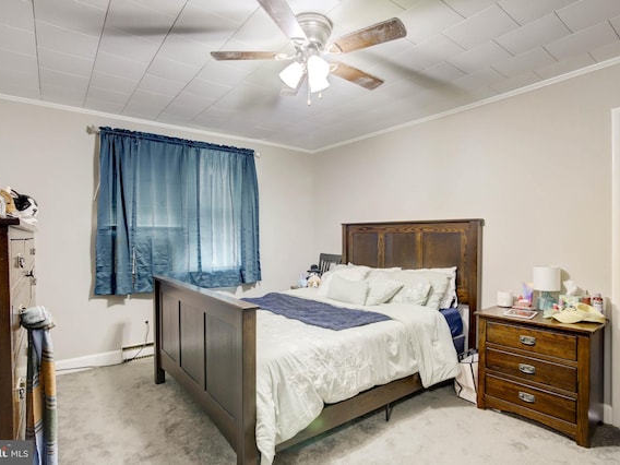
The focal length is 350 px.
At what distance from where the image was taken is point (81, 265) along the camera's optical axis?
3478 millimetres

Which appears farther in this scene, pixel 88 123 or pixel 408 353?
pixel 88 123

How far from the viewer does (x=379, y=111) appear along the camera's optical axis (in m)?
3.57

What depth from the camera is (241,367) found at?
1760mm

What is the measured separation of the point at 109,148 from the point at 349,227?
9.42ft

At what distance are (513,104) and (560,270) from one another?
1.48 meters

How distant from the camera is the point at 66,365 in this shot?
337 centimetres

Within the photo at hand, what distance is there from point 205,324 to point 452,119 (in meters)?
3.03

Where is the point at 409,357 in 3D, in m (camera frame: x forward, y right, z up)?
(2.60, 0.74, -0.93)

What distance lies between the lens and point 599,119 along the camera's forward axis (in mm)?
2615

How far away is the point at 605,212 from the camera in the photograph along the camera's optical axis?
8.46 feet

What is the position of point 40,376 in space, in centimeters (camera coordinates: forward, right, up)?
(105, -82, -44)

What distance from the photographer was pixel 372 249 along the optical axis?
165 inches

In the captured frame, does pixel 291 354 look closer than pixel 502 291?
Yes

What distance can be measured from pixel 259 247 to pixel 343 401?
2.74m

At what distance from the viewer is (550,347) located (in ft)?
7.82

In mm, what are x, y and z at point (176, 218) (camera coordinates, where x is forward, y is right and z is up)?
(3951, -1524, 155)

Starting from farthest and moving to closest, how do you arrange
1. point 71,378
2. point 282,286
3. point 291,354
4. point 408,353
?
1. point 282,286
2. point 71,378
3. point 408,353
4. point 291,354

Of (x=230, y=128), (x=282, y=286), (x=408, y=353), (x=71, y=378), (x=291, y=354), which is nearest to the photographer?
(x=291, y=354)

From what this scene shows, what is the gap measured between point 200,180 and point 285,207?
130 centimetres

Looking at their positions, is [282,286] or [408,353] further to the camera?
[282,286]

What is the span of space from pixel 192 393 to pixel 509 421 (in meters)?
2.25

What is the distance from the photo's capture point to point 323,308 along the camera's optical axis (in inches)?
121
